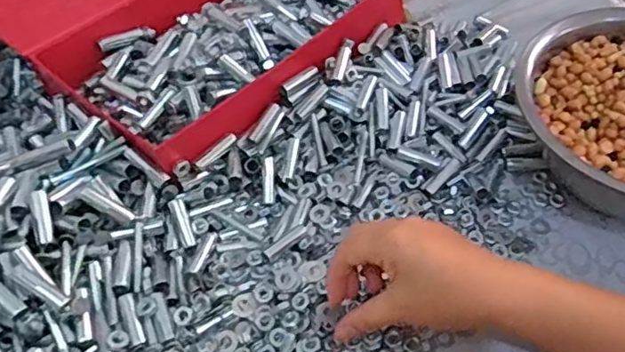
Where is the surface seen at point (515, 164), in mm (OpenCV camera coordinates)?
(181, -10, 500)

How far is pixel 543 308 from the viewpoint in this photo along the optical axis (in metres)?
0.34

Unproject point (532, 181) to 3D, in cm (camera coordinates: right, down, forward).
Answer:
(19.3, 0.5, 48.9)

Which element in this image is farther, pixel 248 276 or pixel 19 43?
pixel 19 43

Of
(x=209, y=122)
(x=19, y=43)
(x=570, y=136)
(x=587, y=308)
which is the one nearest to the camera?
(x=587, y=308)

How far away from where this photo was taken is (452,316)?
36.1 centimetres

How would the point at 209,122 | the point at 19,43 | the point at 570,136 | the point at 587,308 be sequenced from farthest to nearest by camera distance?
the point at 19,43 > the point at 209,122 > the point at 570,136 > the point at 587,308

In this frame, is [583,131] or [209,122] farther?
[209,122]

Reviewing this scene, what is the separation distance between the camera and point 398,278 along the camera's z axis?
37.3 centimetres

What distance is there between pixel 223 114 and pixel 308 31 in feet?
0.41

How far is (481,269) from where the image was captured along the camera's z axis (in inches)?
14.04

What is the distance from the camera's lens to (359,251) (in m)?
0.39

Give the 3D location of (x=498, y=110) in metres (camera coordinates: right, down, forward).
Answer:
(0.173, -0.061, 0.525)

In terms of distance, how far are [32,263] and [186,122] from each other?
14.7 cm

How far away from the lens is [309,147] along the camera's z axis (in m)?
0.53

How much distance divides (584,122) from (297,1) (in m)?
0.31

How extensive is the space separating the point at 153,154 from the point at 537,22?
0.43 meters

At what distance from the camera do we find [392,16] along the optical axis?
595mm

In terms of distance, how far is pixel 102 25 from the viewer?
0.61m

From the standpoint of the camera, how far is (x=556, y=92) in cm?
47.7

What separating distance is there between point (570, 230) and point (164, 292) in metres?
0.32

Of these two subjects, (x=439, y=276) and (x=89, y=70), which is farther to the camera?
(x=89, y=70)

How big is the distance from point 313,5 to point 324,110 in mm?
130
